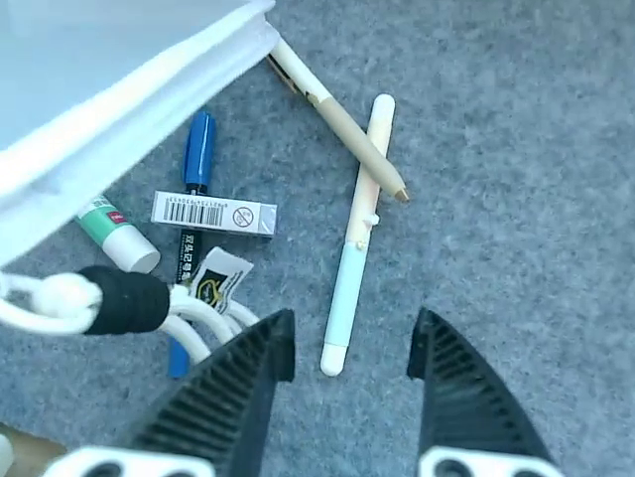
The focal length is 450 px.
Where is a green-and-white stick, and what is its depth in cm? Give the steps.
Pixel: (116, 236)
Edges: (104, 253), (132, 225)
Apparent span = √((132 - 104)² + (253 - 225)²) = 40 px
Physical span ≈ 2.0 cm
Distance = focal length × physical span / apparent span = 450 × 2.0 / 40 = 22.5 cm
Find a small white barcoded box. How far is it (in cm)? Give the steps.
Pixel: (213, 214)
Edges: (153, 206), (275, 221)
Apparent span = √((275 - 153)² + (221 - 206)²) = 123 px
Physical span ≈ 5.9 cm
Distance = focal length × physical span / apparent span = 450 × 5.9 / 123 = 21.6 cm
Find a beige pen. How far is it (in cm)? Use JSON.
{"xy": [335, 120], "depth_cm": 22.4}
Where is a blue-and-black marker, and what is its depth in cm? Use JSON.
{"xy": [199, 151], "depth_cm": 24.1}
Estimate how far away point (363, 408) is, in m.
0.216
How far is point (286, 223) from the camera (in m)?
0.237
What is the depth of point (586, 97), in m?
0.224
